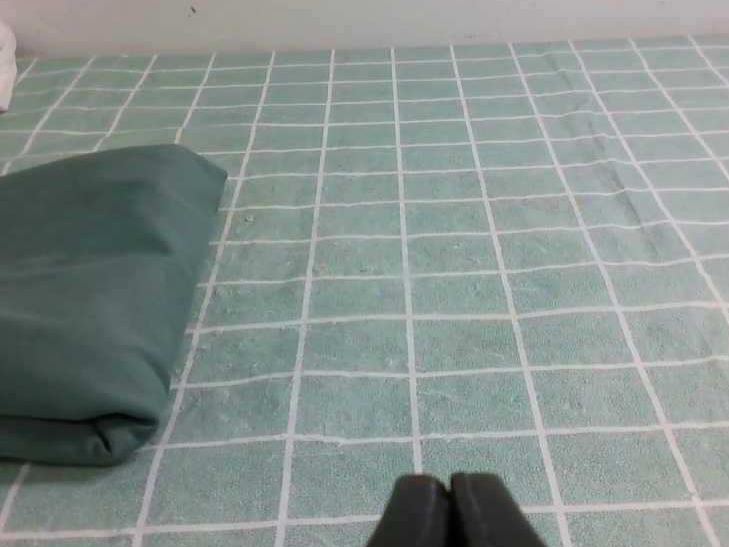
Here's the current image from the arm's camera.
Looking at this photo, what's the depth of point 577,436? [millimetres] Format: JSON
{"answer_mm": 351}
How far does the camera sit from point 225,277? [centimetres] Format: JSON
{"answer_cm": 46.6}
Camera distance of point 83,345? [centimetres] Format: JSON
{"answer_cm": 34.9}
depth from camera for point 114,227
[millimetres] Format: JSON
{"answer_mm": 432}
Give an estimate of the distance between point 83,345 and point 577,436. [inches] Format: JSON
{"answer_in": 7.6}
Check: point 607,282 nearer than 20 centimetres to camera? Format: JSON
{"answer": false}
